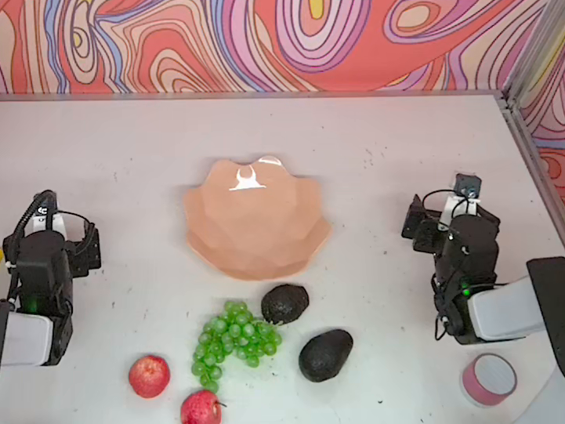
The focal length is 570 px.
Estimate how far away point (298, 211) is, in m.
1.024
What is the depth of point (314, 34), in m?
1.172
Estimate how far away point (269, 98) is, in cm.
126.8
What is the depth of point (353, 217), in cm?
105.3
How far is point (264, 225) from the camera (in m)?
1.010
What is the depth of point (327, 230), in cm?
101.4
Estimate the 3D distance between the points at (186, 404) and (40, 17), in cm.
75.9
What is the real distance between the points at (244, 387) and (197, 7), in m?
0.693
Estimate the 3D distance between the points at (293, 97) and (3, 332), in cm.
88.6
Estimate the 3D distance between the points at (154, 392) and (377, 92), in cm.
80.0
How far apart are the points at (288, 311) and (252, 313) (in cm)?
5.9
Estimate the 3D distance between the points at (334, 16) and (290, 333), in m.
0.617
